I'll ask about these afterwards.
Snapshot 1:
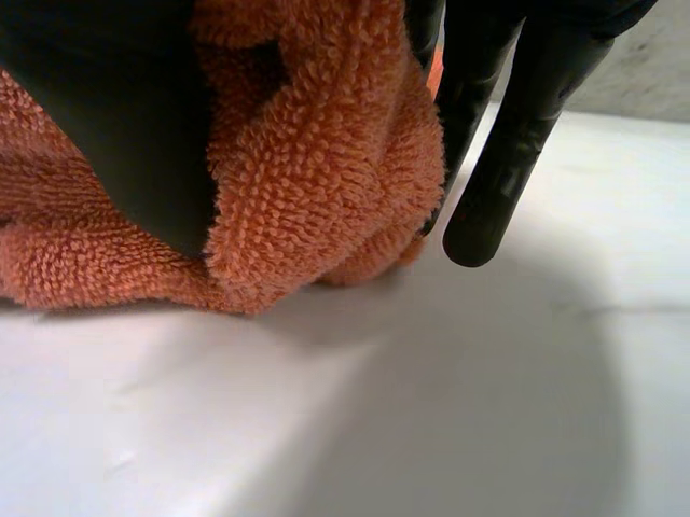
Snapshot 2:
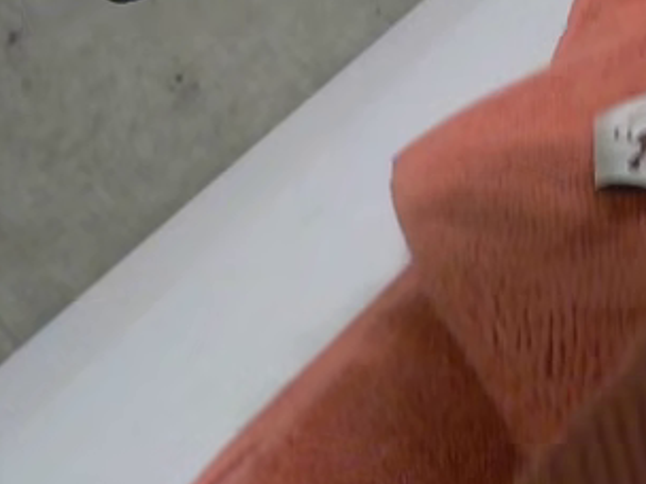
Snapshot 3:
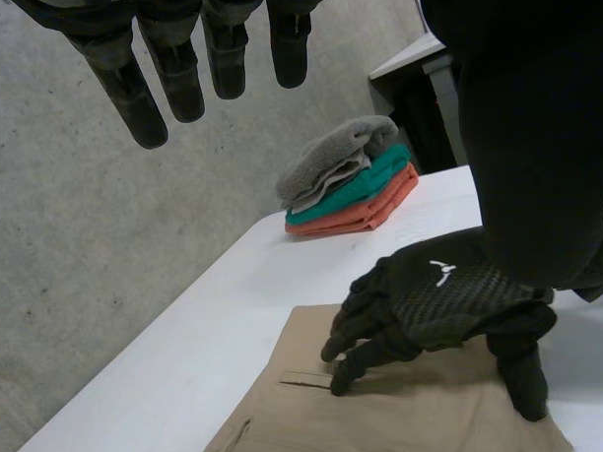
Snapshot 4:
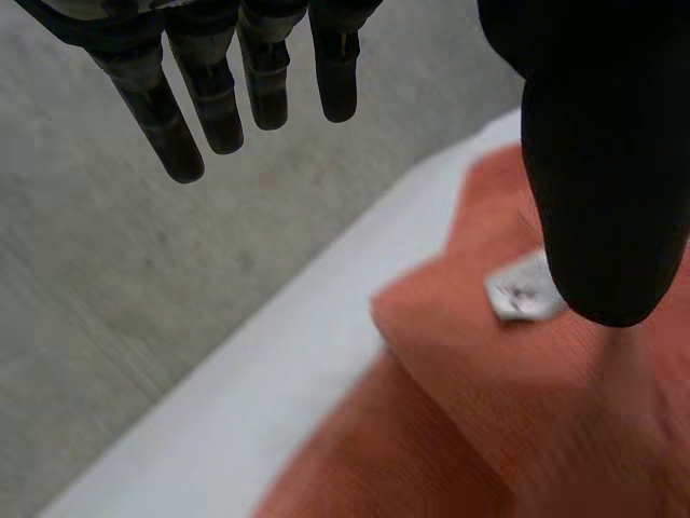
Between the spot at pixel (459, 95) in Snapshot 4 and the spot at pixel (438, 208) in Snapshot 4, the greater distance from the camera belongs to the spot at pixel (459, 95) in Snapshot 4.
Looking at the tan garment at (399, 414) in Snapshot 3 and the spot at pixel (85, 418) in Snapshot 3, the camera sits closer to the tan garment at (399, 414) in Snapshot 3.
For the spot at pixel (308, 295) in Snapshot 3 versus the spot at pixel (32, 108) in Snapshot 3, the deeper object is the spot at pixel (32, 108) in Snapshot 3.
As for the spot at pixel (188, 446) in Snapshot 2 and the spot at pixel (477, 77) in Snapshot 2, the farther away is the spot at pixel (477, 77) in Snapshot 2.
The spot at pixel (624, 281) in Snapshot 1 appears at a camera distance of 139 millimeters.
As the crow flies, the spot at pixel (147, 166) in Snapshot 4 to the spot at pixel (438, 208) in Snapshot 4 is 403 millimeters.
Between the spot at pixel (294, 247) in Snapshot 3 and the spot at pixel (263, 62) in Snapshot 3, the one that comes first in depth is the spot at pixel (294, 247) in Snapshot 3.
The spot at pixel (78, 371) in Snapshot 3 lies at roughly 640 millimeters from the camera.
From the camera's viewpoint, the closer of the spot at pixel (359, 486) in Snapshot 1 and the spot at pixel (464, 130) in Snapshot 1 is the spot at pixel (359, 486) in Snapshot 1.
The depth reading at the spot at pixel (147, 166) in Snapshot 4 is 591 millimeters.
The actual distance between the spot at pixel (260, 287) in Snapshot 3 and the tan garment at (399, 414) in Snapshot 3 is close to 389 millimeters.
